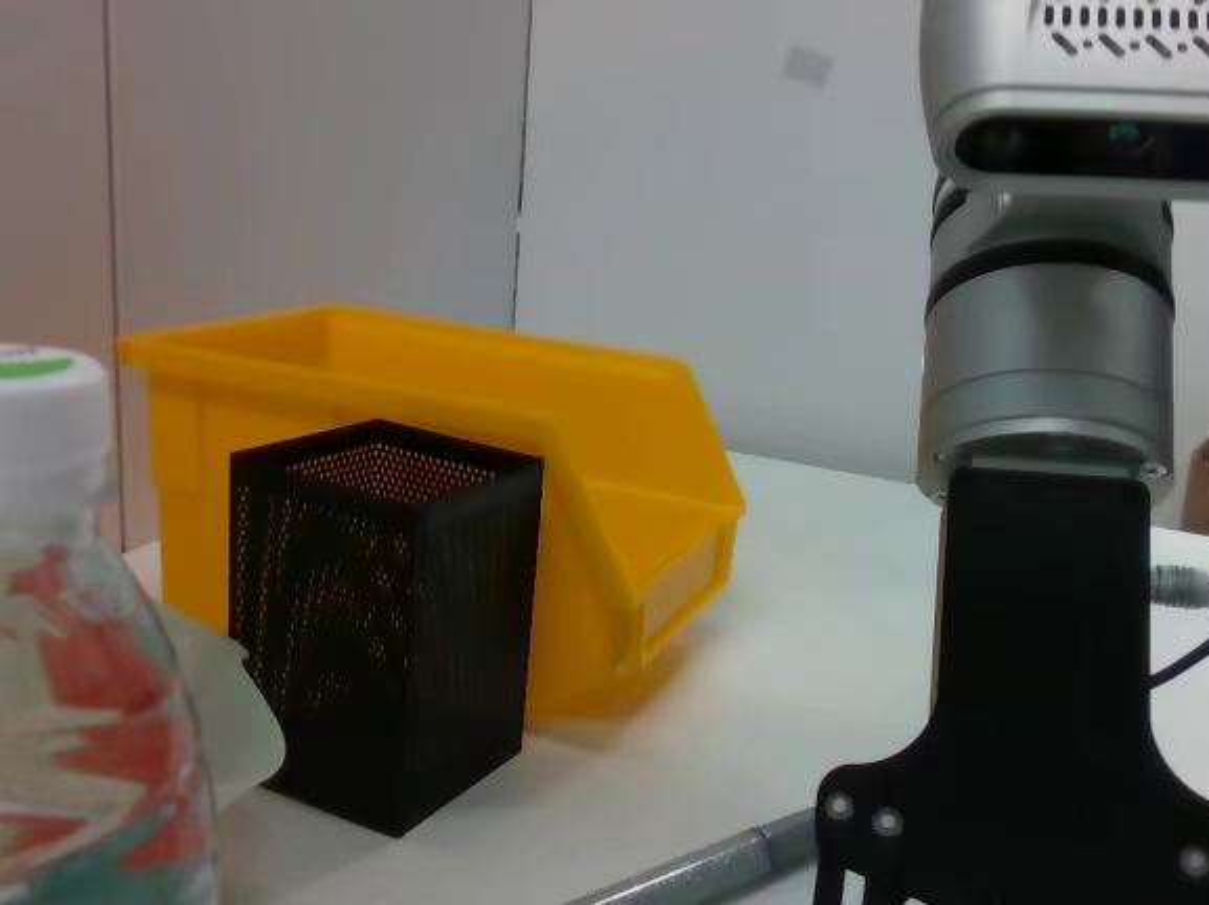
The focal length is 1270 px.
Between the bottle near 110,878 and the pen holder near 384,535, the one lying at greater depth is the pen holder.
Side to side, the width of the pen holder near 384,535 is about 0.095 metres.
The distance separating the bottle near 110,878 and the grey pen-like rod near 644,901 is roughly 0.199 metres.
